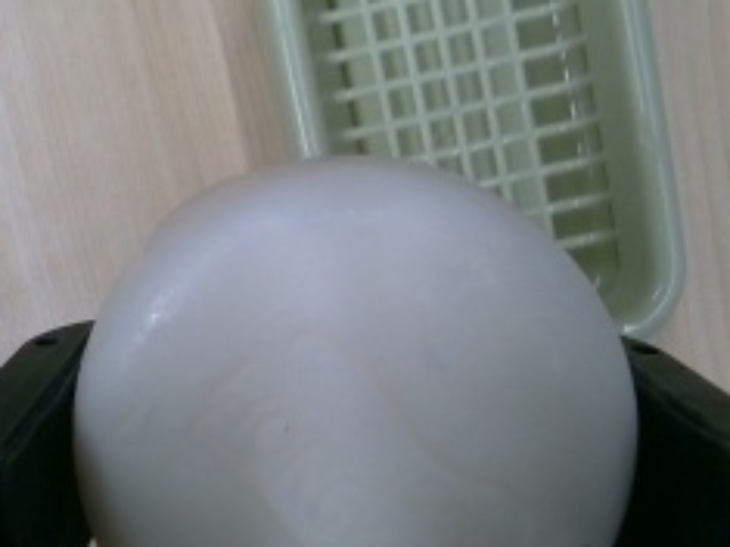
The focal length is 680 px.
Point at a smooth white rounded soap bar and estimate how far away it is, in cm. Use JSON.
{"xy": [355, 418], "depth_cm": 6.5}
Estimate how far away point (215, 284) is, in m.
0.065
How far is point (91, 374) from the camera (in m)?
0.071
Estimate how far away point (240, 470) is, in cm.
6.7
